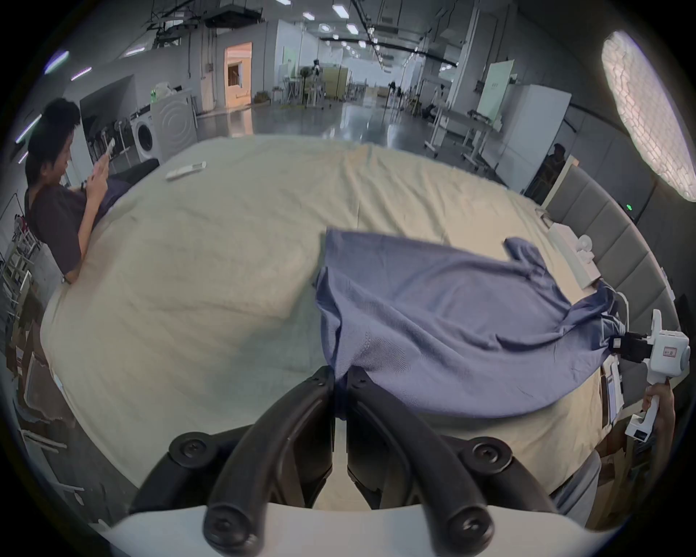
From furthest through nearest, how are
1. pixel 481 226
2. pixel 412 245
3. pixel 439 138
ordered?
pixel 439 138, pixel 481 226, pixel 412 245

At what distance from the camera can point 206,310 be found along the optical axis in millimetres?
249

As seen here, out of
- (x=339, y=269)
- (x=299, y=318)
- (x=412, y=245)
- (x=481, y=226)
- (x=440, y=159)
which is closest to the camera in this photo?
(x=299, y=318)

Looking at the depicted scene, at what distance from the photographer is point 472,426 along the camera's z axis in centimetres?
19.6

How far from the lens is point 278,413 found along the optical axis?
63 mm

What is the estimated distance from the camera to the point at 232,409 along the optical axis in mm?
182

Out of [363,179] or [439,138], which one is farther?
[439,138]

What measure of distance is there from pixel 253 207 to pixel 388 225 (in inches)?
11.50

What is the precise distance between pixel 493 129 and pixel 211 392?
160.66 inches

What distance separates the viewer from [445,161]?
235.1cm

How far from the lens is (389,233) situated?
39.2 centimetres

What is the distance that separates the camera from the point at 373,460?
0.063 meters

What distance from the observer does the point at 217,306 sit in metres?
0.255

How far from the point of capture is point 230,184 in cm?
45.5

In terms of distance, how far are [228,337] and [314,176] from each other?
0.453m

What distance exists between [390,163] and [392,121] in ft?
14.711

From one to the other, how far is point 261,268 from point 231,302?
0.072 meters

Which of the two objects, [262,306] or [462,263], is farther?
[462,263]

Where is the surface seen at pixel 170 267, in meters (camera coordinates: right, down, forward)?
(-0.320, -0.022, 0.280)

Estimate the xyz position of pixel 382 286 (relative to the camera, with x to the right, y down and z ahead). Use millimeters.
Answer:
(51, 10, 299)

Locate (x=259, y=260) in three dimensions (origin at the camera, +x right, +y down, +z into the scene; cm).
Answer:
(-14.5, -3.1, 31.4)

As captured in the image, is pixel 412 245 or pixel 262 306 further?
pixel 412 245

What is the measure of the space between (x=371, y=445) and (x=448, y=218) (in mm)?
519
